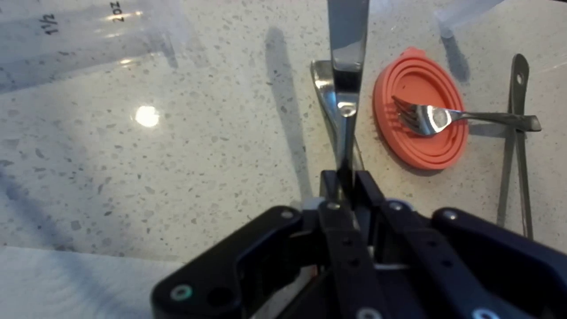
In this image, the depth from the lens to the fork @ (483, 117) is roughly 26.5 cm.
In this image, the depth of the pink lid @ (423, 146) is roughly 24.4 cm.
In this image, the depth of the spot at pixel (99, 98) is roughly 15.7 cm.
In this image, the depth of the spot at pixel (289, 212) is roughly 12.2 cm.
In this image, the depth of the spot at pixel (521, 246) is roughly 10.4 cm.
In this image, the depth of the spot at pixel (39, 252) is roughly 13.5 cm.
